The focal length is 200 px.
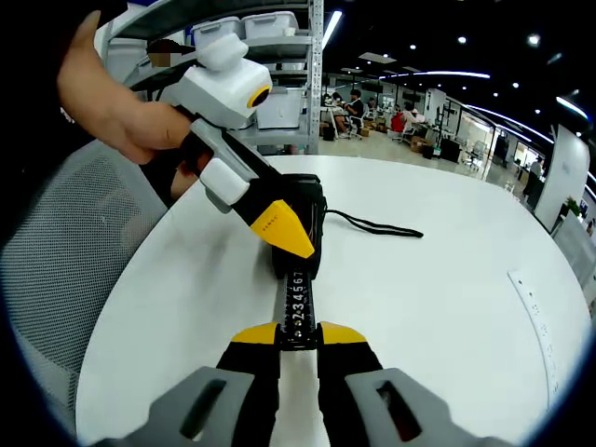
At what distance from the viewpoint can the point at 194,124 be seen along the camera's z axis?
0.442 feet

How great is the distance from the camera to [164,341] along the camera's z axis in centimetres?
12.6

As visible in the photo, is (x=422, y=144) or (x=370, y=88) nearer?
(x=422, y=144)

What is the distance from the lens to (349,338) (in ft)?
0.272

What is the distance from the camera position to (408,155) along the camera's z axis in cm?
337.2

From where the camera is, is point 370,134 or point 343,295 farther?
point 370,134

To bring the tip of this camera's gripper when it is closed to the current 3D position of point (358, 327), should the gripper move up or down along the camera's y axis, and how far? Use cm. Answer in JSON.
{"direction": "down", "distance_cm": 2.3}

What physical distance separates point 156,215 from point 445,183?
2.275ft

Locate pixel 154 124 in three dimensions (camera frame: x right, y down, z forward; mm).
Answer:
(-134, -96, 122)

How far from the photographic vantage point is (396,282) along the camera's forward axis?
0.191 metres

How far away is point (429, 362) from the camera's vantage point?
11.5cm

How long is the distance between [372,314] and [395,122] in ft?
18.169

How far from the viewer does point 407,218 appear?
289mm

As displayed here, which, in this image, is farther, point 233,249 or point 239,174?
point 233,249

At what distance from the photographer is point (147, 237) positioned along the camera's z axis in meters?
0.238

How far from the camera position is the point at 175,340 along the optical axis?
0.129 m

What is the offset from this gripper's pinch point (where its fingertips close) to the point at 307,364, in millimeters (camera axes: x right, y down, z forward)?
(1, 42, 1)

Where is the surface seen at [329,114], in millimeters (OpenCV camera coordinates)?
(578, -2444, 3604)

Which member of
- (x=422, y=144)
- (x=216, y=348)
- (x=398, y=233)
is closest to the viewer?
(x=216, y=348)

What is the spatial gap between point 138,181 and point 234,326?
0.297m

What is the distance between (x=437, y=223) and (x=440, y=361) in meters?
0.240

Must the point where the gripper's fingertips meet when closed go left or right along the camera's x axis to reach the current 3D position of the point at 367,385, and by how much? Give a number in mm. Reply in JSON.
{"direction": "right", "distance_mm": 18}

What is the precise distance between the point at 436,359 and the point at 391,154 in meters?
3.910

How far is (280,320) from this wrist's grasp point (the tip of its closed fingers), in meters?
0.043

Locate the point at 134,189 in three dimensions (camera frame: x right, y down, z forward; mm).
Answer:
(-283, -69, 239)

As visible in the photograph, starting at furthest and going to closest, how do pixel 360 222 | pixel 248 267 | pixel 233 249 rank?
pixel 360 222, pixel 233 249, pixel 248 267

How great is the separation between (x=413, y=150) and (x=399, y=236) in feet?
15.256
